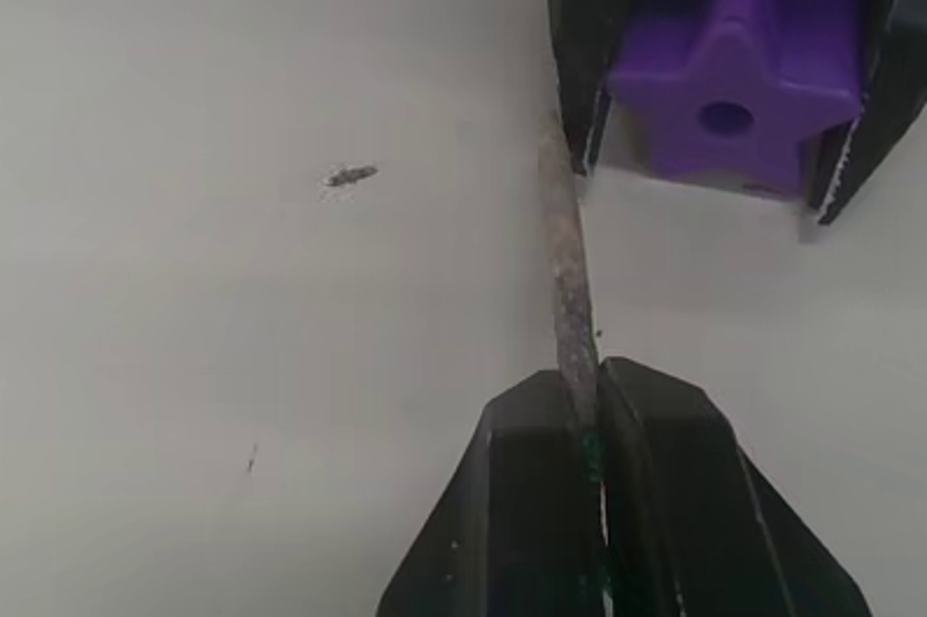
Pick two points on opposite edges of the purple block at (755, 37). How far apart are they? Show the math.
Actual size ≈ 3.0 cm
Opposite edges: (636, 2), (860, 68)
Size in pixels = √((860 − 636)² + (68 − 2)²) = 234 px
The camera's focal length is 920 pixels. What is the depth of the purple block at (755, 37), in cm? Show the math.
Distance from the camera = focal length × actual size ÷ size in pixels = 920 × 3.0 ÷ 234 = 11.8 cm
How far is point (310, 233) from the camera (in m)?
0.131
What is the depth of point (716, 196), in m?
0.132
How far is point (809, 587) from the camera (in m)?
0.065
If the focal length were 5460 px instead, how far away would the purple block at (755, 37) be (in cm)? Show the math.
Distance from the camera = focal length × actual size ÷ size in pixels = 5460 × 3.0 ÷ 234 = 70.0 cm
